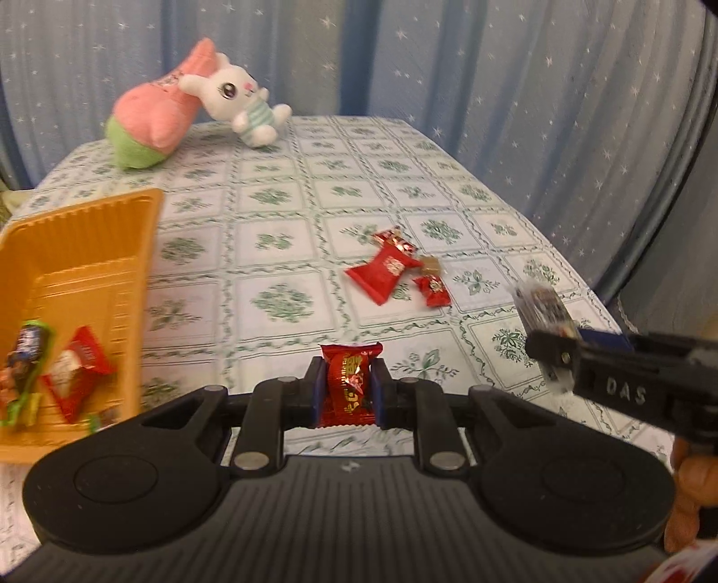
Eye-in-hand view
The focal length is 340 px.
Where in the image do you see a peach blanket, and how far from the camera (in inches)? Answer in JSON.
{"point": null, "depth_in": null}
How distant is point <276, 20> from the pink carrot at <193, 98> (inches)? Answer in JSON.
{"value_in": 14.5}
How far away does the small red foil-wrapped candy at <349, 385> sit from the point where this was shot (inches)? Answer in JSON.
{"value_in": 5.0}
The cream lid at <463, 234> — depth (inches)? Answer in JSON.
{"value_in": null}
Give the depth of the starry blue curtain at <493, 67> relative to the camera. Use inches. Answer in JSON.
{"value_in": 25.9}
